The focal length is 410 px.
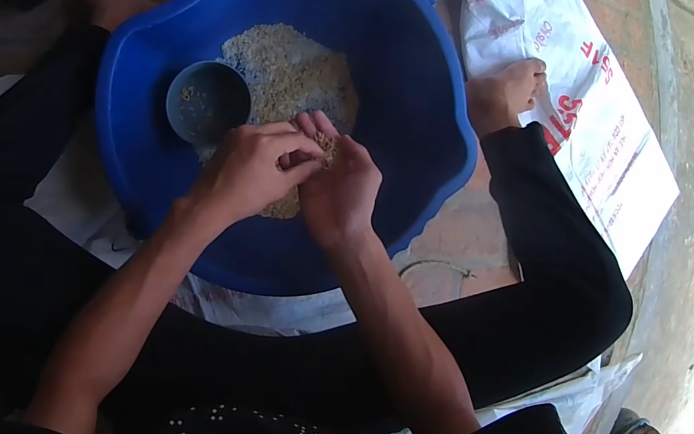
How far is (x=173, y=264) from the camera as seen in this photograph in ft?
1.181

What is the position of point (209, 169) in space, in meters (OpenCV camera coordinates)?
(-0.138, -0.046, 0.391)

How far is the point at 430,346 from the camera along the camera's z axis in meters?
0.403

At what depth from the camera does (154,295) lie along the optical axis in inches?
13.97

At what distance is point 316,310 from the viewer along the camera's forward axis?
70.2 centimetres

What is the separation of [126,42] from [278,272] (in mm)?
333

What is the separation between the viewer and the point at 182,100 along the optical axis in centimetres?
55.9

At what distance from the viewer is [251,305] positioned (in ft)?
2.201

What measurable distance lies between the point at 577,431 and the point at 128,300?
4.056 ft

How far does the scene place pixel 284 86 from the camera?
24.22 inches

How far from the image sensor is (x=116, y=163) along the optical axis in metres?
0.408

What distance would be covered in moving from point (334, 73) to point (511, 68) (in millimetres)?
334

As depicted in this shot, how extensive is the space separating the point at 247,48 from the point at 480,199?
501mm

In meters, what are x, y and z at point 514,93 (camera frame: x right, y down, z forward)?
(0.292, -0.200, 0.636)

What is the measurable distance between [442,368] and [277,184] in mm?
256

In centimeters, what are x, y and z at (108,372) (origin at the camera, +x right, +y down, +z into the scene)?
(-21.7, 15.6, 32.0)

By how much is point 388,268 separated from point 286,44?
396 millimetres

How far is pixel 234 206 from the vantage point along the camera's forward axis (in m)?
0.391
